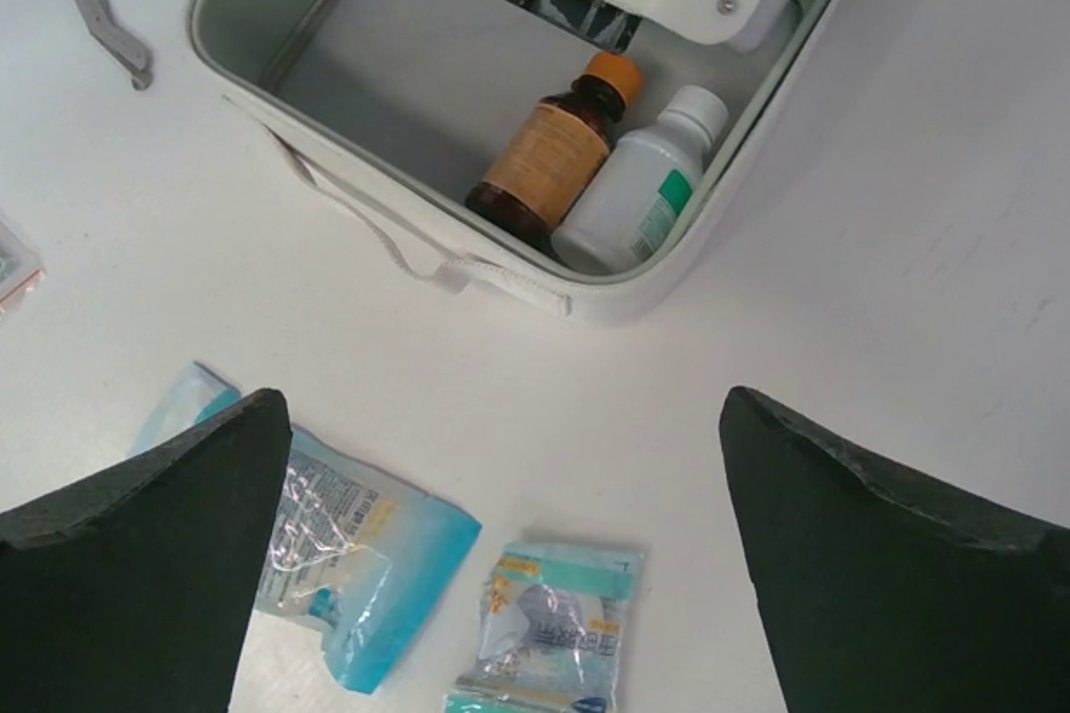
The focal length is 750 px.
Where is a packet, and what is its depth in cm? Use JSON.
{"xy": [540, 686], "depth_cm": 32.9}
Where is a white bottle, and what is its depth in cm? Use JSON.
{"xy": [616, 229], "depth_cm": 33.0}
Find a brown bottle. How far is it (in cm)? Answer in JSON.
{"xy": [545, 169], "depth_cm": 34.2}
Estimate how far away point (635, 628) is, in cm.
34.1
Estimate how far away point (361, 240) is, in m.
0.394
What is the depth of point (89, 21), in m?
0.435
